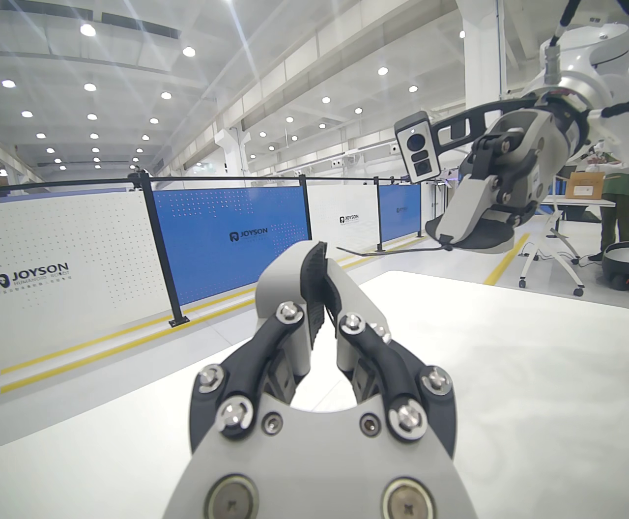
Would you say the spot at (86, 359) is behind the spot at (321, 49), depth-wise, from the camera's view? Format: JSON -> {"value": false}
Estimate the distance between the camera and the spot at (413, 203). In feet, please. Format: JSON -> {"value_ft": 12.7}
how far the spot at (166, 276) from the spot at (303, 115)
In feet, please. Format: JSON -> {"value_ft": 17.4}
